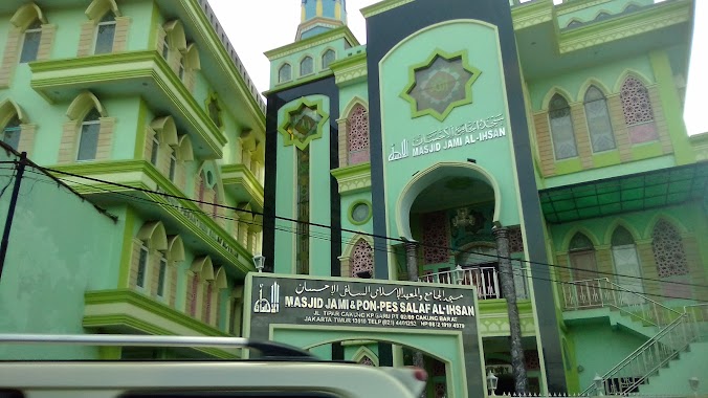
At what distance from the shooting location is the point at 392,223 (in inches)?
592

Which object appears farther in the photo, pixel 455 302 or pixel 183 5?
pixel 183 5

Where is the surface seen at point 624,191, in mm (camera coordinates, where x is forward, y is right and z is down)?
(14969, 6928, -201)

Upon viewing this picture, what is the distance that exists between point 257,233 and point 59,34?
9.22 metres

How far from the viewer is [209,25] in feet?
57.5

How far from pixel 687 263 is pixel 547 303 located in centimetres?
468

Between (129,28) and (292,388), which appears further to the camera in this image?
(129,28)

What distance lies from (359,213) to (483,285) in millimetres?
4741

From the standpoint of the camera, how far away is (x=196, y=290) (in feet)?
55.5

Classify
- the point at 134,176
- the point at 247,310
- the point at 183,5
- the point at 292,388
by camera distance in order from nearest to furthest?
the point at 292,388 → the point at 247,310 → the point at 134,176 → the point at 183,5

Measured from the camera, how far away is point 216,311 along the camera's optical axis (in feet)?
59.8

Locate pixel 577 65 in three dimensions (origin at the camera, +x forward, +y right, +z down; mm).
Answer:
(16531, 6320, -3774)

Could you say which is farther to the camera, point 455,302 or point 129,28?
point 129,28

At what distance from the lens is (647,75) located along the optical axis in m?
15.7

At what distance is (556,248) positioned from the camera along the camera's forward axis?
53.6ft

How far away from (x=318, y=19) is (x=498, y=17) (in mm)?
9348

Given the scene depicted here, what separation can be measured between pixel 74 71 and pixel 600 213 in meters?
14.1

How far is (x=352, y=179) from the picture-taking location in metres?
17.2

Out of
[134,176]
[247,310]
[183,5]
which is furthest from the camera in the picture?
[183,5]

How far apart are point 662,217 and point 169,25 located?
14274 mm

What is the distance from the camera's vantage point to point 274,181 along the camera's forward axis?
62.4ft

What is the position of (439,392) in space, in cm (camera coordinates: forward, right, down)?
(1558, 227, 515)

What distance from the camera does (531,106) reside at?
663 inches
